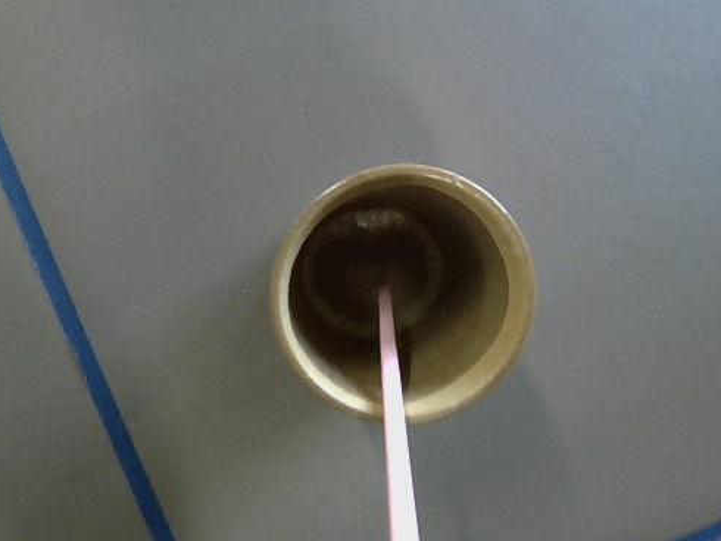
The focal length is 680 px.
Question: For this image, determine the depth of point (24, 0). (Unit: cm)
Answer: About 32.4 cm

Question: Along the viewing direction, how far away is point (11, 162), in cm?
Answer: About 32.8 cm

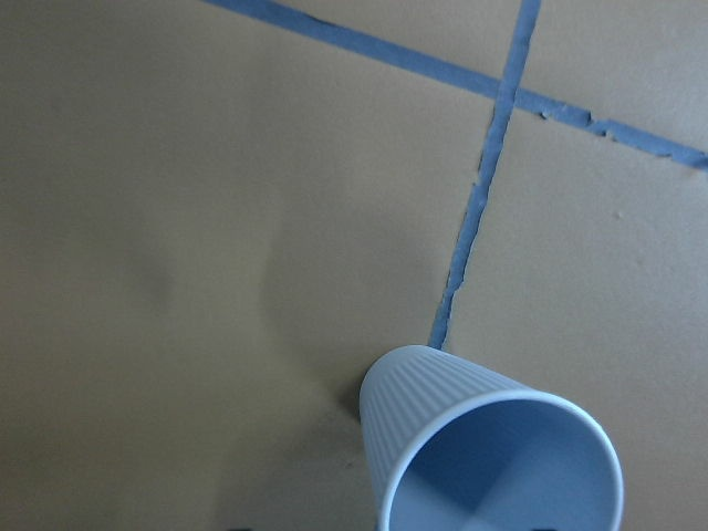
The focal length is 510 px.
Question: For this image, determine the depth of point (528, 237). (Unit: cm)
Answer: About 26.7 cm

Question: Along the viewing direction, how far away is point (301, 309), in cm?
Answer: About 25.0 cm

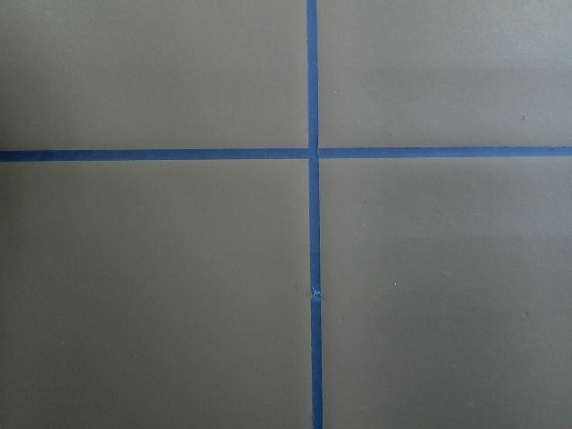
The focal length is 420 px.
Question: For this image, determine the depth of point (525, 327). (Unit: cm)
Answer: About 40.3 cm

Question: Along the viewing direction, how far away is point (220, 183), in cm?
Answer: About 39.0 cm

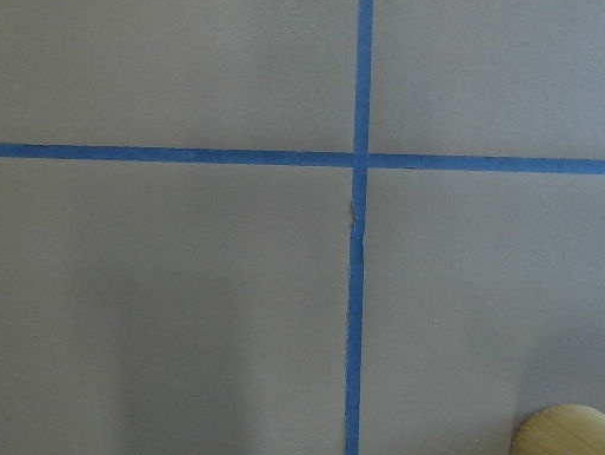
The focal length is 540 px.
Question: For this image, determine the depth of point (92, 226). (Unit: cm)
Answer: About 37.8 cm

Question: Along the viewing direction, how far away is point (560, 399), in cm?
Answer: About 37.9 cm

